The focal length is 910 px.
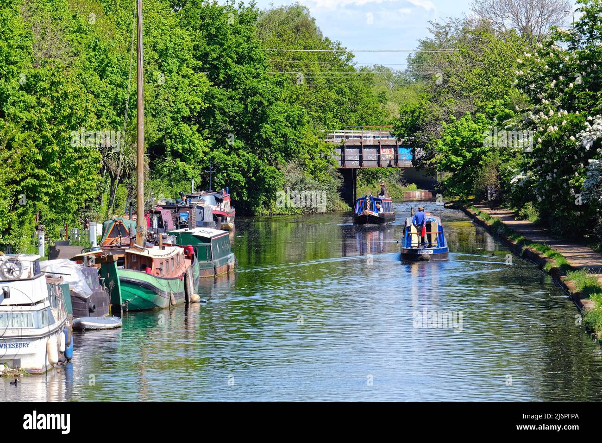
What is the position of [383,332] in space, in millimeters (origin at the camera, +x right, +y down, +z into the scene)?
(2757, 3720, 30391)

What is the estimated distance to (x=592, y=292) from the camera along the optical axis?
3198 cm

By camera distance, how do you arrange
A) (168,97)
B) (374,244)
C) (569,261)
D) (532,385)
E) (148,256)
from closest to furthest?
(532,385) < (148,256) < (569,261) < (374,244) < (168,97)

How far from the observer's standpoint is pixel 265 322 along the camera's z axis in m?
32.3

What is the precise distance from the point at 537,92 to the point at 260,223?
1439 inches

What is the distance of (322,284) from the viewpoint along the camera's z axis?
42.0 metres

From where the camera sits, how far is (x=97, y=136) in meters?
55.7

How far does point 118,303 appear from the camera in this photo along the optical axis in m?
32.8

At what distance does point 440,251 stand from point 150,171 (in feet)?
109

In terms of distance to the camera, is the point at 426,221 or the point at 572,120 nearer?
the point at 572,120

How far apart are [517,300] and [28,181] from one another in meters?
23.3

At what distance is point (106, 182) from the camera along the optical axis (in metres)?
63.2

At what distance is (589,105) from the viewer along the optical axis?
42094mm

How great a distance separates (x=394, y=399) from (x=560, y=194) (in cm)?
2422

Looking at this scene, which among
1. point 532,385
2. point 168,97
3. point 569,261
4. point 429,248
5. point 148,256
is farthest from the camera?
point 168,97

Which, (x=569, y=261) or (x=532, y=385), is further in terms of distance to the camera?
(x=569, y=261)

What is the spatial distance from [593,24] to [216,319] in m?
23.4

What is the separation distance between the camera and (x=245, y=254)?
54.1 metres

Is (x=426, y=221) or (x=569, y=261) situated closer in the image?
(x=569, y=261)

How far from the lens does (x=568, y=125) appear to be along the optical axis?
3891 centimetres

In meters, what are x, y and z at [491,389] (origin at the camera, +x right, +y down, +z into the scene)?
(4.80, 4.23, 22.84)

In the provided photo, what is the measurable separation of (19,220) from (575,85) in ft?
90.1

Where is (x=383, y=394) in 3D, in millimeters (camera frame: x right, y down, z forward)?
(2061, 4301, 22594)
